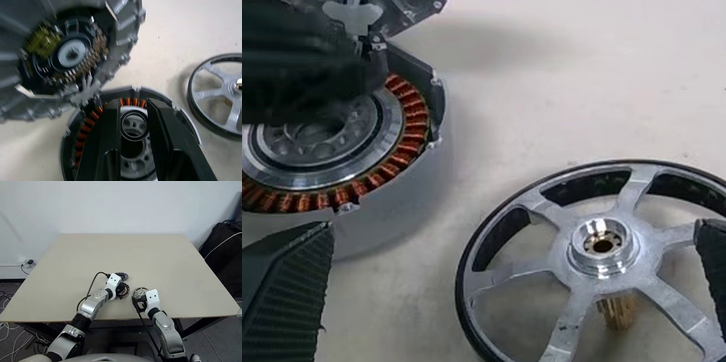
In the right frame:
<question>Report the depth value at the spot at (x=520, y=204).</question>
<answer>17.3 centimetres</answer>
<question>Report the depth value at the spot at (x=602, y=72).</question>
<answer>23.8 centimetres</answer>
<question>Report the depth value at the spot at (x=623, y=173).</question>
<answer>17.2 centimetres</answer>
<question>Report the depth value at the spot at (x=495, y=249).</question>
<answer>17.6 centimetres</answer>
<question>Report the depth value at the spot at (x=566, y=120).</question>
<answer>22.0 centimetres</answer>
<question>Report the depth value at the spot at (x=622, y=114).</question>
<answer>22.1 centimetres</answer>
